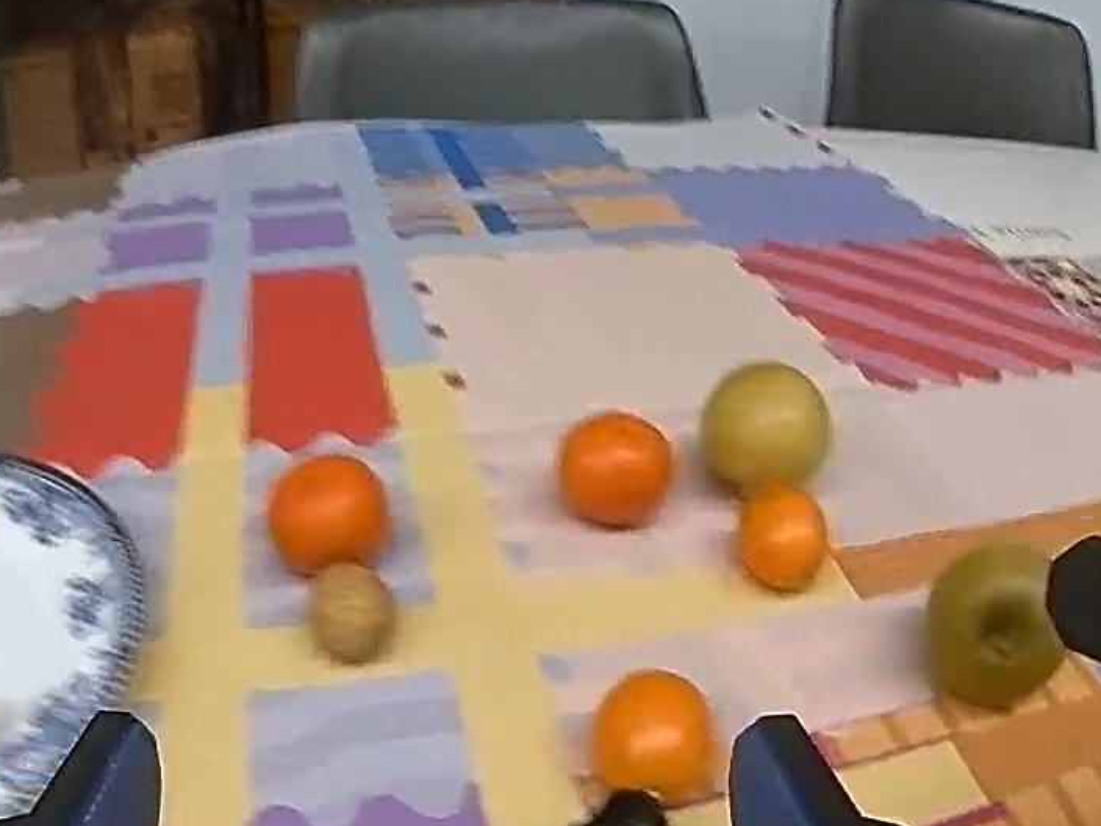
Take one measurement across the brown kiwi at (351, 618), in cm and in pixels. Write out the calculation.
Physical span ≈ 3.0 cm
Opposite edges: (351, 563), (351, 665)
Span in the image = 665 - 563 = 102 px
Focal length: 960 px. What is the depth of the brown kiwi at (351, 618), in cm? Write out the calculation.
Distance from the camera = focal length * physical span / span in the image = 960 * 3.0 / 102 = 28.2 cm
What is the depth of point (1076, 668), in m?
0.27
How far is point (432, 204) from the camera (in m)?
0.61
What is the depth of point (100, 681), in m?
0.26
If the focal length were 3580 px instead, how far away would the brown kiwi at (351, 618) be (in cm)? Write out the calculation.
Distance from the camera = focal length * physical span / span in the image = 3580 * 3.0 / 102 = 105.3 cm
